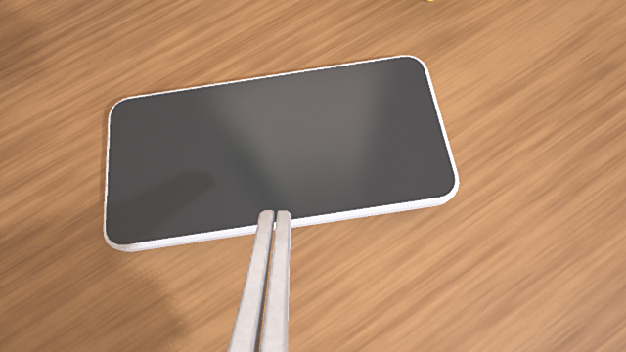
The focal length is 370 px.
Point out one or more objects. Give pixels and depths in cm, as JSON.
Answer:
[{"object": "phone", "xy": [275, 153], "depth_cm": 15.9}]

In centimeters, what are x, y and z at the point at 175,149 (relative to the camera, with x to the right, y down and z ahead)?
(-6.1, -1.2, 16.3)

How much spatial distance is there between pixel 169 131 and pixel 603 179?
0.190 metres

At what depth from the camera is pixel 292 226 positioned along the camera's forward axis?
15.3cm

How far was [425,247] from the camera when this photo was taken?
5.96 inches

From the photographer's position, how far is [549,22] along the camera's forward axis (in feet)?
0.600

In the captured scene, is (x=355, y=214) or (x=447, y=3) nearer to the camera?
(x=355, y=214)

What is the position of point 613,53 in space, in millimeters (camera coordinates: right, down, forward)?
(144, -59, 175)

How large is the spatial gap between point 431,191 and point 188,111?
11.3 centimetres

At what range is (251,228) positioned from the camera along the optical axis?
15.0 cm

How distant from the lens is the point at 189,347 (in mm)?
144

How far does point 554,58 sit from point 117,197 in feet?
0.692

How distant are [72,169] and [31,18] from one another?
0.324 ft

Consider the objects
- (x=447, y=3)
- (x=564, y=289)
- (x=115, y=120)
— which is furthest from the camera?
(x=447, y=3)

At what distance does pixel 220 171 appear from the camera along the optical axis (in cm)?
15.8

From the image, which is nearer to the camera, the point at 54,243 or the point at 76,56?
the point at 54,243

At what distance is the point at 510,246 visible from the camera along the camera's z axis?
150 mm

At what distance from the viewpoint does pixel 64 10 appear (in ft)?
0.663
